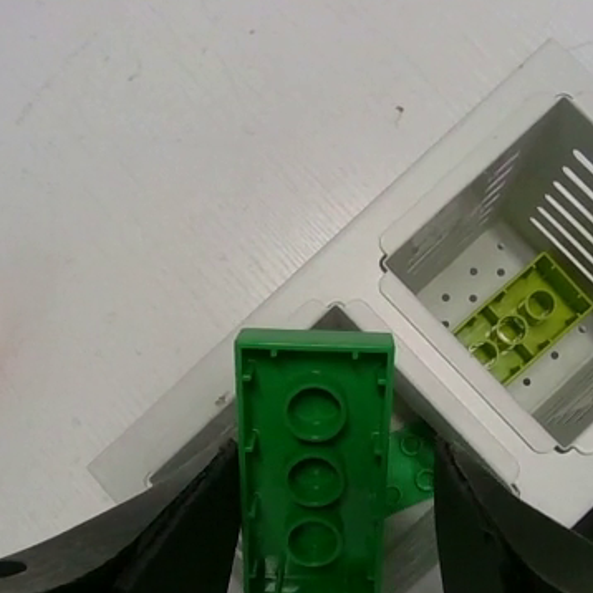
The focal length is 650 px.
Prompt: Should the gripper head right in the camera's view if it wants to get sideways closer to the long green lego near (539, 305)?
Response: Yes.

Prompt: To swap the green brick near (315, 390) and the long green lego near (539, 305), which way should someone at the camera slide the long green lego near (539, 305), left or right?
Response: Left.

